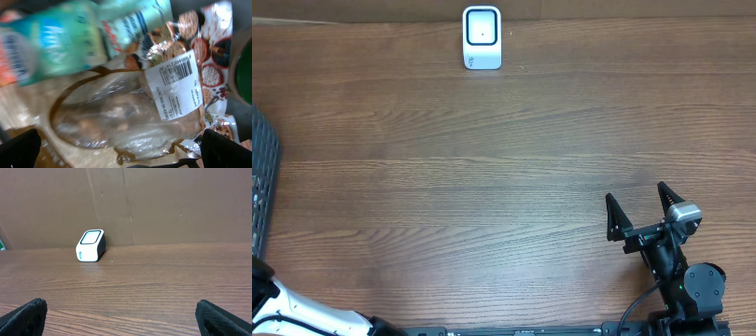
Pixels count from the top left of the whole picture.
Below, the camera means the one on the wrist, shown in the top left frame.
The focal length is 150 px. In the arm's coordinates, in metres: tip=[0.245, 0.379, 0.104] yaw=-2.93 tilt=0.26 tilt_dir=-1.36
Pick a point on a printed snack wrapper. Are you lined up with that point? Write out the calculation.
Printed snack wrapper: pixel (213, 56)
Where the gripper would land: (112, 114)
Offset right in the image ≈ 0.074 m
Offset up in the image ≈ 0.052 m
Image right, in the arm's axes = (cos(yaw), sin(yaw)) = (cos(-2.93), sin(-2.93)) = (-0.978, -0.210)
Image up, in the arm's axes = (-sin(yaw), cos(yaw)) = (0.210, -0.978)
Move = offset right × image right + offset up × image up = 0.074 × (-0.978, -0.210) + 0.052 × (0.210, -0.978) = (-0.061, -0.066) m
Goal = tip + move = (0.245, 0.379) + (-0.061, -0.066) = (0.184, 0.313) m
Distance to move = √((-0.061)² + (-0.066)²) = 0.090 m
Lined up (within 0.02 m)? 0.090 ≥ 0.02, so no
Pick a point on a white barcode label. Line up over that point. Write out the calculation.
White barcode label: pixel (176, 84)
Where the gripper would land: (112, 114)
Offset right in the image ≈ 0.048 m
Offset up in the image ≈ 0.030 m
Image right, in the arm's axes = (cos(yaw), sin(yaw)) = (cos(-2.93), sin(-2.93)) = (-0.978, -0.210)
Image up, in the arm's axes = (-sin(yaw), cos(yaw)) = (0.210, -0.978)
Move = offset right × image right + offset up × image up = 0.048 × (-0.978, -0.210) + 0.030 × (0.210, -0.978) = (-0.041, -0.039) m
Goal = tip + move = (0.245, 0.379) + (-0.041, -0.039) = (0.204, 0.340) m
Distance to move = √((-0.041)² + (-0.039)²) = 0.057 m
Already lined up (within 0.02 m)? 0.057 ≥ 0.02, so no
